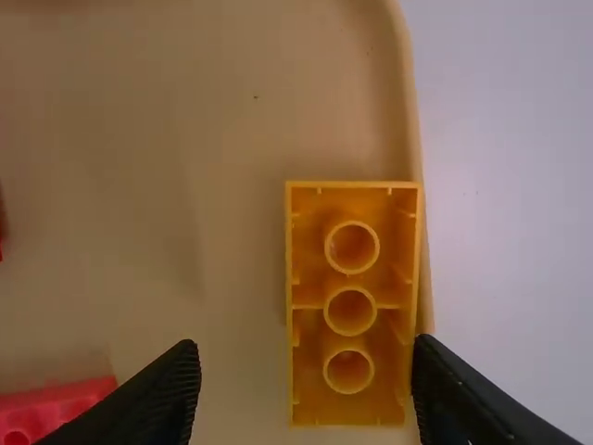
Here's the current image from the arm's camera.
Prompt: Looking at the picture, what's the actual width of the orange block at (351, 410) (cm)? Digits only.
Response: 3.2

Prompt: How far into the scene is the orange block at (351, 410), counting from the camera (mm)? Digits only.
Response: 95

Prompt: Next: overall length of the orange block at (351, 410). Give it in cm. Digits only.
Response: 6.3

